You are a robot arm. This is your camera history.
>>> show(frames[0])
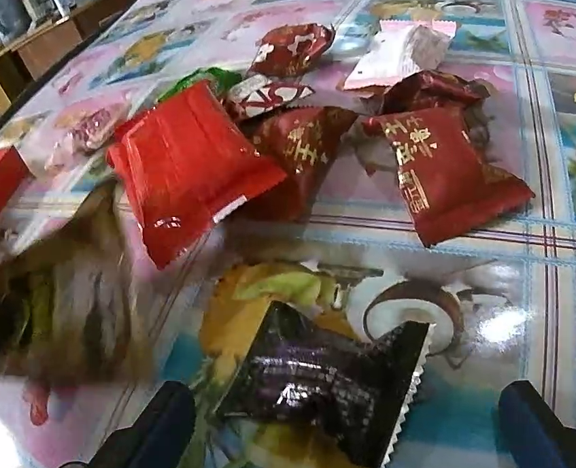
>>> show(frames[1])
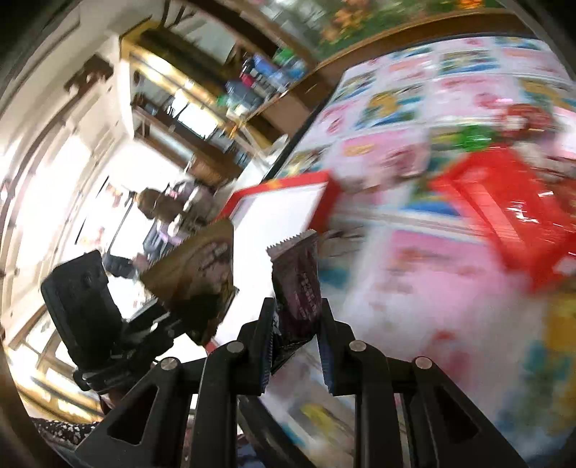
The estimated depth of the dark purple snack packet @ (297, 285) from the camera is 101 mm.
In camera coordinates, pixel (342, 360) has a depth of 74 mm.
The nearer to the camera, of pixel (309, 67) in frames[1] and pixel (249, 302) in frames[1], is pixel (249, 302) in frames[1].
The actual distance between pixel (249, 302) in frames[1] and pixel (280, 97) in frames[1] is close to 1525 mm.
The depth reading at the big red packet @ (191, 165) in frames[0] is 176 mm.
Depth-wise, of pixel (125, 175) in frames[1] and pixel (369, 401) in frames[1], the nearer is pixel (369, 401) in frames[1].
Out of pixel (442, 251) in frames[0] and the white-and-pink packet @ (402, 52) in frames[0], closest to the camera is pixel (442, 251) in frames[0].
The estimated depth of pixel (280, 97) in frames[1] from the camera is 1300 mm.
